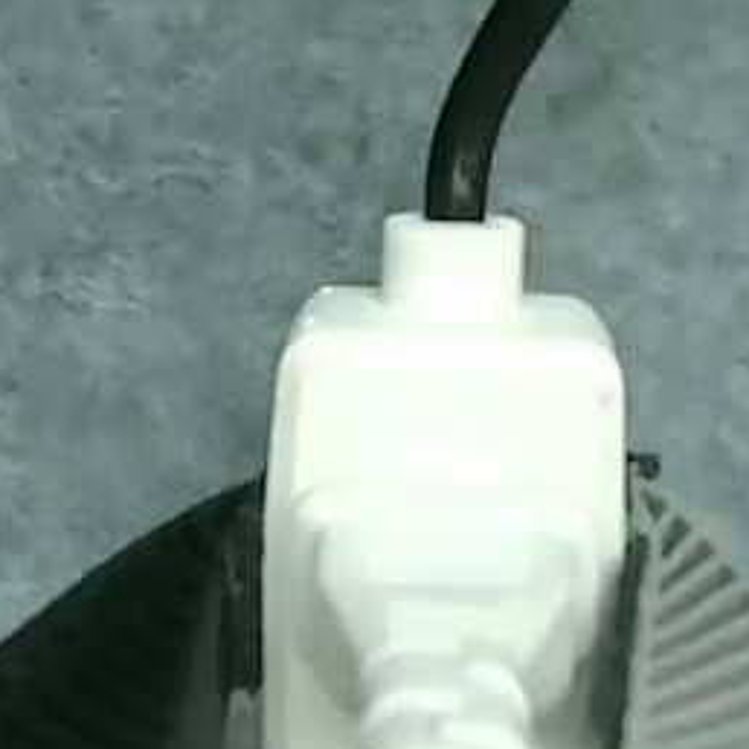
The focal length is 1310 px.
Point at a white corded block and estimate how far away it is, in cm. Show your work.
Position in the image: (448, 439)
Edges: (264, 534), (623, 553)
Size in the image = √((623 - 264)² + (553 - 534)²) = 360 px
True size ≈ 3.0 cm
Distance from the camera = focal length · true size / size in the image = 1310 · 3.0 / 360 = 10.9 cm
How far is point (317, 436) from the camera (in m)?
0.11
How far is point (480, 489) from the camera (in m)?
0.11
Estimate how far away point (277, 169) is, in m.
0.14
